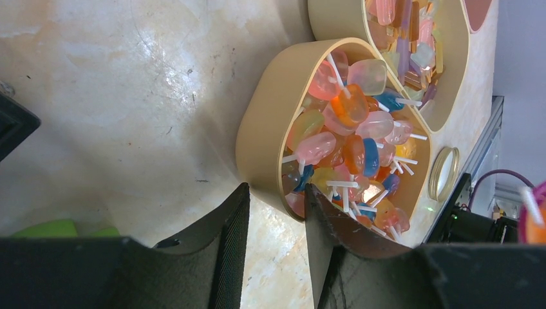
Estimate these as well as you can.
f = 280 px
Prompt: left/right distance from the fingertips to the tan tray located at (264, 129)
Use cm. Reply in plain English.
Response: The side-to-side move that centers the gripper on the tan tray located at (264, 129) is 0.6 cm to the left.

Prompt: how far till the fingertips are even with the tan tray located at (264, 129)
Use cm. Reply in plain English.
Response: The forward distance from the fingertips along the gripper's axis to the tan tray located at (264, 129) is 1.3 cm.

